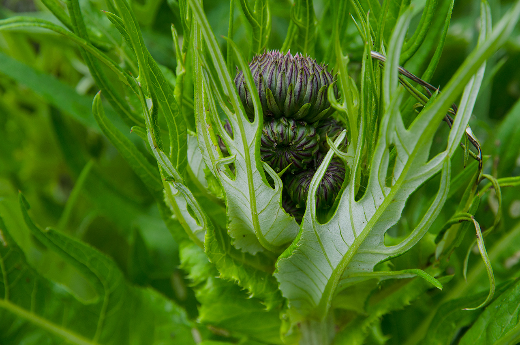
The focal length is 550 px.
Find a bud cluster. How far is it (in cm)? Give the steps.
Location: (295, 123)
Edges: (276, 50), (318, 208)
Span in pixels = √((318 - 276)² + (208 - 50)²) = 163 px
Physical span ≈ 4.2 cm
Distance from the camera = focal length × physical span / span in pixels = 550 × 4.2 / 163 = 14.2 cm
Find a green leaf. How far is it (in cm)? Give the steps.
Location: (126, 148)
Edges: (92, 103), (159, 190)
Span in pixels = √((159 - 92)² + (190 - 103)²) = 110 px
Physical span ≈ 3.0 cm
Distance from the camera = focal length × physical span / span in pixels = 550 × 3.0 / 110 = 15.0 cm
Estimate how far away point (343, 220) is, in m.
0.133
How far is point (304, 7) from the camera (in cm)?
16.5
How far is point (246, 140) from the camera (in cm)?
12.8
